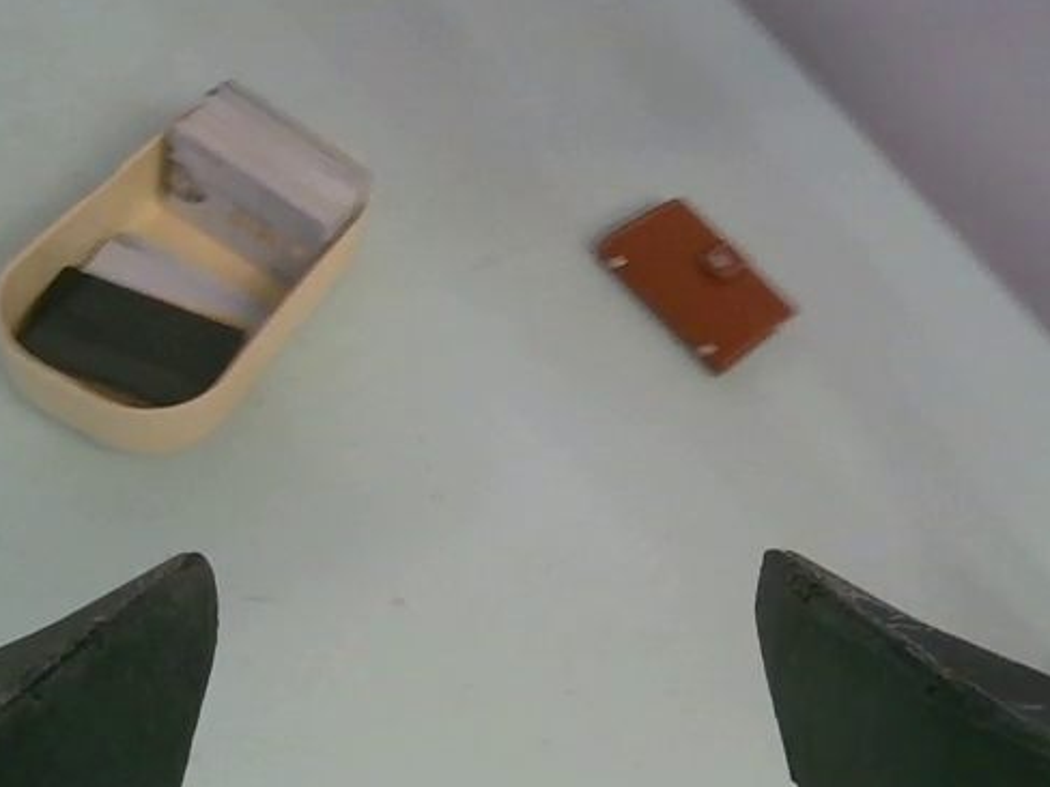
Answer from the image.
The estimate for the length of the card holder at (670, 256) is 4.1in.
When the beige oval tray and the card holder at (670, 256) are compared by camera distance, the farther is the card holder.
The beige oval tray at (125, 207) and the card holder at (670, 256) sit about 11.7in from each other.
